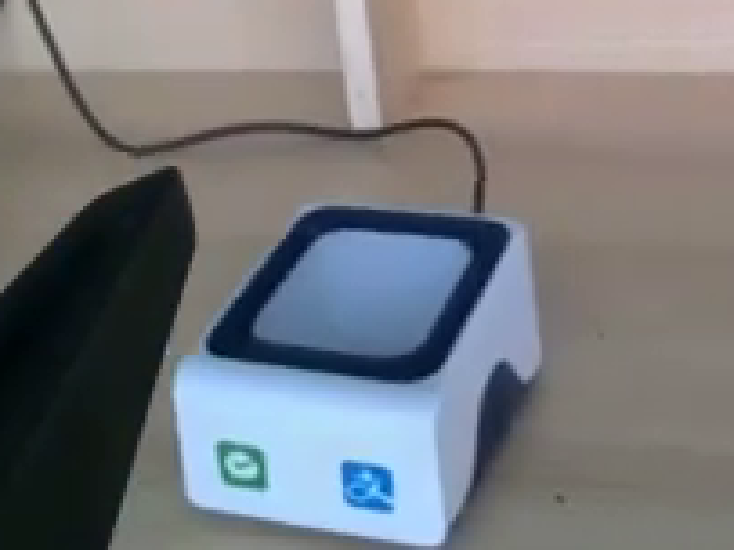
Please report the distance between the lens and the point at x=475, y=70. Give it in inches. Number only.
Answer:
30.1
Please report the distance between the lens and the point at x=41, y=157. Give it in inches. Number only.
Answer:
28.7
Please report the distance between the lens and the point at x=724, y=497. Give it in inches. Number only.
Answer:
15.5
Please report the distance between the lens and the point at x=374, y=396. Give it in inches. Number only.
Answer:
14.6
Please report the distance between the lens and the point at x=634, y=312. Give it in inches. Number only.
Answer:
19.6
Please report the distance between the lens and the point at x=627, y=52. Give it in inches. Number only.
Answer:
28.7
